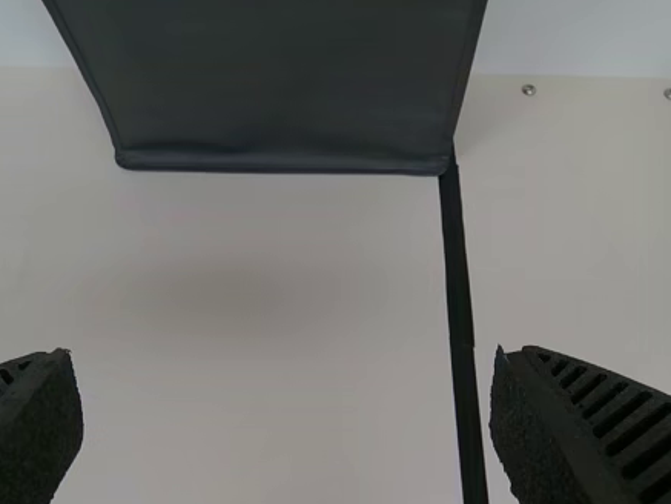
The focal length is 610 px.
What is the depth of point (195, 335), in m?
0.469
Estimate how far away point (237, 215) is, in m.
0.516
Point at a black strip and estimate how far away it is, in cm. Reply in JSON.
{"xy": [453, 223], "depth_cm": 51.6}
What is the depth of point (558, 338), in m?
0.473
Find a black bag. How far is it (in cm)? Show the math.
Location: (224, 65)
Edge pixels: (80, 66), (469, 66)
Apparent span = 469 − 80 = 389 px
Actual span ≈ 28.5 cm
Distance from the camera = focal length × actual span / apparent span = 610 × 28.5 / 389 = 44.7 cm
